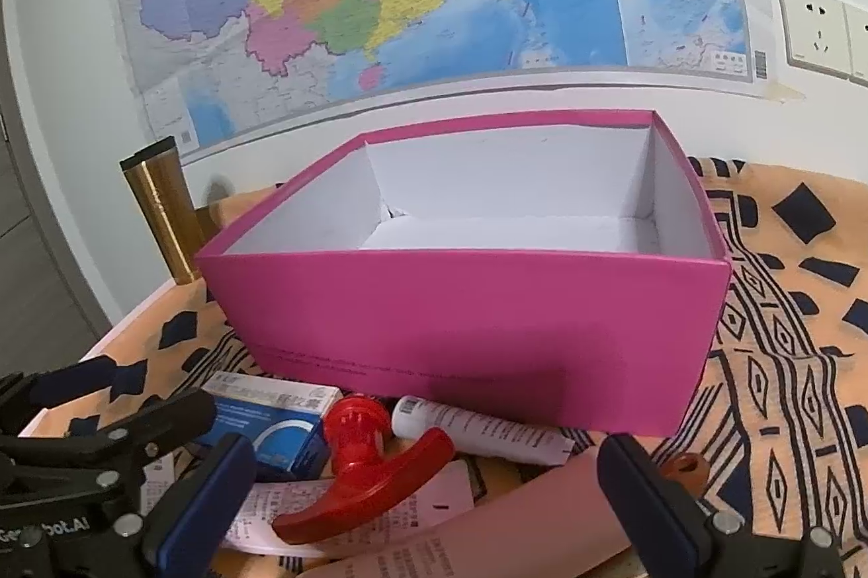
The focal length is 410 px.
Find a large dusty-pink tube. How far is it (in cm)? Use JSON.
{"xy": [522, 544], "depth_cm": 12.6}
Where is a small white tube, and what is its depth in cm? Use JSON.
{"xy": [478, 434], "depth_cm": 19.2}
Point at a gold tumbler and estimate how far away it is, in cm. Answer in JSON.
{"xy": [155, 177], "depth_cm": 40.4}
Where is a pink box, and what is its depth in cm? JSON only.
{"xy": [522, 266], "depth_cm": 14.5}
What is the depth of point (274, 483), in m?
0.18
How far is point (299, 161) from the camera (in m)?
0.51
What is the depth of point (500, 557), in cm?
12.2
